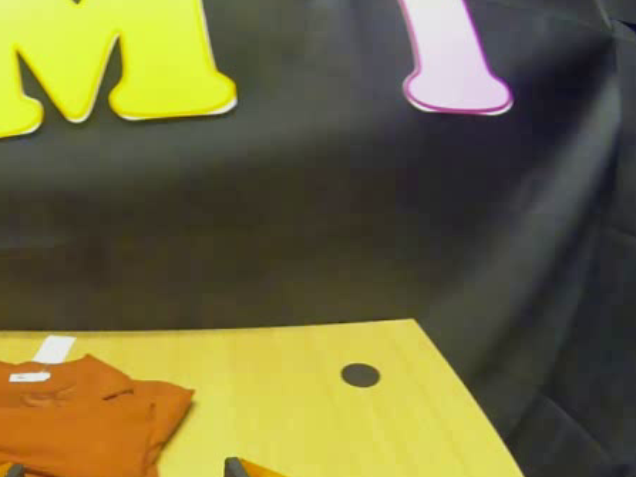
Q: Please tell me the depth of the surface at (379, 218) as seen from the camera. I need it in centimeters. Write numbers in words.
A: sixty-five centimetres
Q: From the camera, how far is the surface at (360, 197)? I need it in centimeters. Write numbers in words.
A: sixty-three centimetres
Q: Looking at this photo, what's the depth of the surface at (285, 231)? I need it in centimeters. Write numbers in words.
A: sixty-two centimetres
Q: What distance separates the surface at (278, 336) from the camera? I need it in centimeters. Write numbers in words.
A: sixty-eight centimetres
